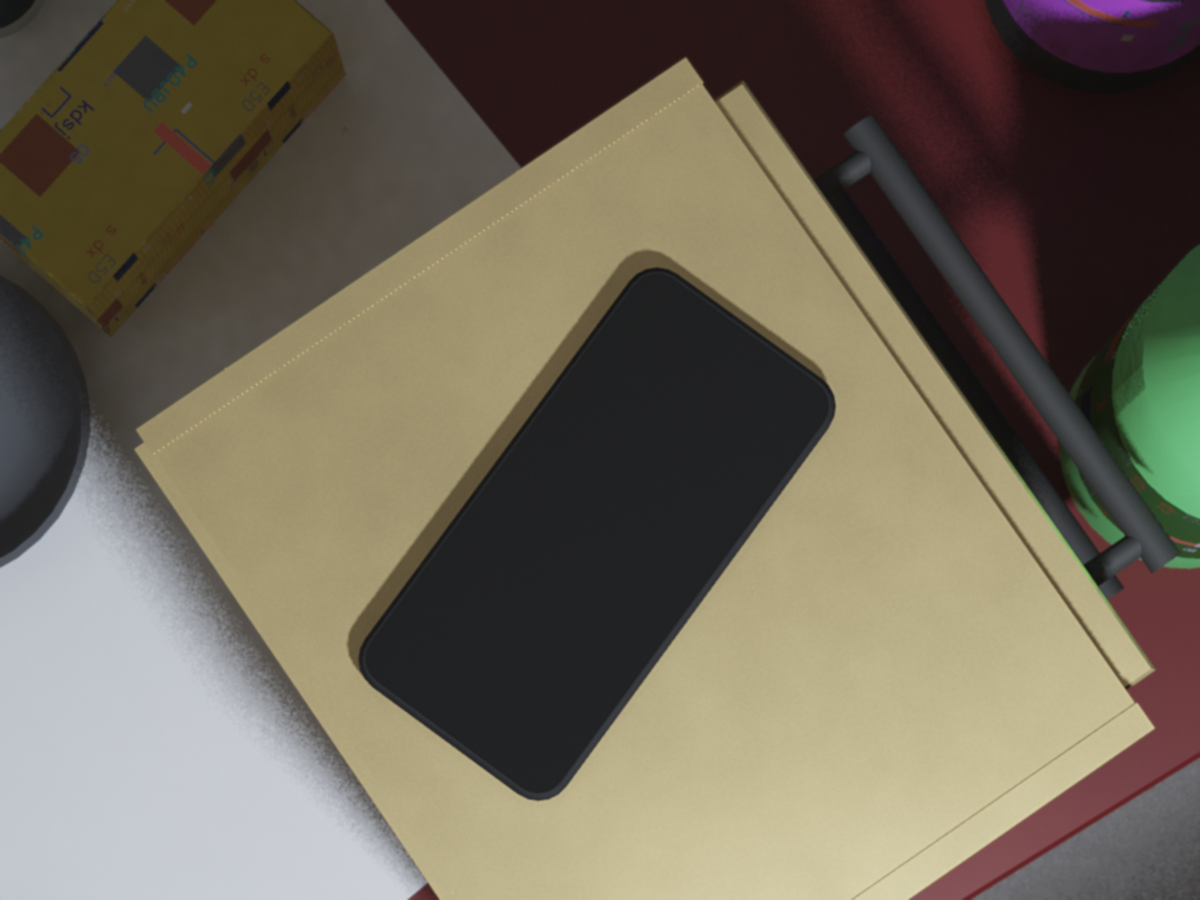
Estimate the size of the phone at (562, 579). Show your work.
True size ≈ 14.6 cm
Edges: (445, 740), (748, 326)
Size in the image = √((748 − 445)² + (740 − 326)²) = 513 px
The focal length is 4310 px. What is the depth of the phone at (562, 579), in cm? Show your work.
Depth = focal length × true size / size in the image = 4310 × 14.6 / 513 = 122.7 cm
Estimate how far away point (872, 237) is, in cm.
145.0
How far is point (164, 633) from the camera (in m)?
1.514
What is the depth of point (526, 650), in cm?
121.7
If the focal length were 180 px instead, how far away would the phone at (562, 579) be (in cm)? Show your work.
Depth = focal length × true size / size in the image = 180 × 14.6 / 513 = 5.1 cm
